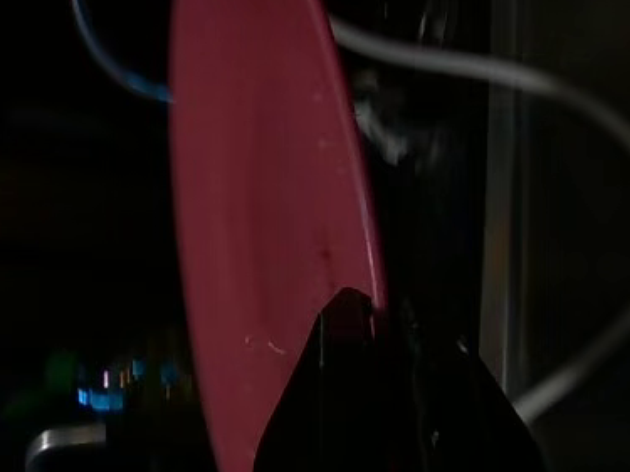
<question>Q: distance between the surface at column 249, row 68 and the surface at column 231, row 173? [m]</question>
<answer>That's roughly 0.04 m.</answer>
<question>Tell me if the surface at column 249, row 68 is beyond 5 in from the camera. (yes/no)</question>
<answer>yes</answer>
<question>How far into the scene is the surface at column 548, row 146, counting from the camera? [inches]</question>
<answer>19 in.</answer>
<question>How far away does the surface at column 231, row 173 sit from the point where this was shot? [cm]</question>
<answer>22 cm.</answer>
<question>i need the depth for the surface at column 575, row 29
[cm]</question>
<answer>Estimated at 51 cm.</answer>
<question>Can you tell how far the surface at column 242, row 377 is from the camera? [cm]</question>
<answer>Roughly 22 cm.</answer>
